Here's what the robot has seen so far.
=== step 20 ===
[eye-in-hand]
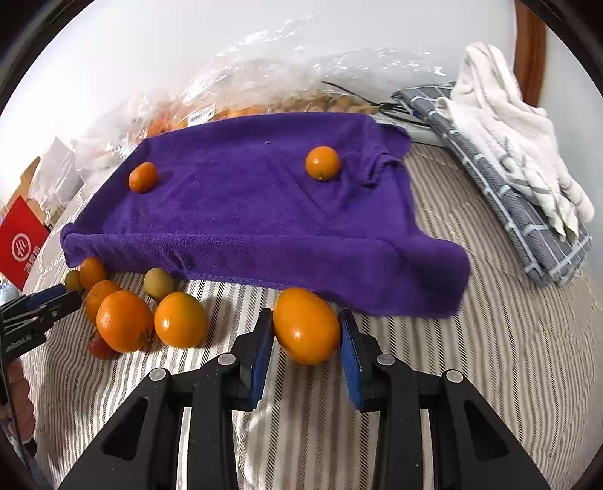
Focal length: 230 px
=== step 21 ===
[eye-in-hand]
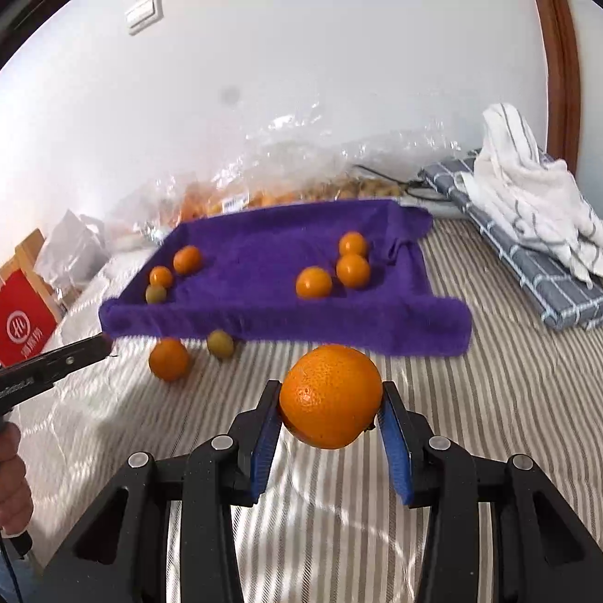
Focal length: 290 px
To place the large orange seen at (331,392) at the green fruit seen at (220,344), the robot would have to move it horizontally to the left in the image.
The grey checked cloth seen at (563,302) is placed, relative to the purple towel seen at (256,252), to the right in this shot.
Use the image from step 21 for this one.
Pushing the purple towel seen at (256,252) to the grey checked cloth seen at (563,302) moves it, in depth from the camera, closer
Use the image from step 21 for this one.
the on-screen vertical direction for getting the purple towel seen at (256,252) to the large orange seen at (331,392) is down
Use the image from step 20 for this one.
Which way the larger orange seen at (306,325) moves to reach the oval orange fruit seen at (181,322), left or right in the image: left.
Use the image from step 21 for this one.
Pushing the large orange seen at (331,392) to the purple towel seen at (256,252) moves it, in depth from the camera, farther
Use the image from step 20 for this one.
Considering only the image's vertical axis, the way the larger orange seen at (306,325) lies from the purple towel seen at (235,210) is down.
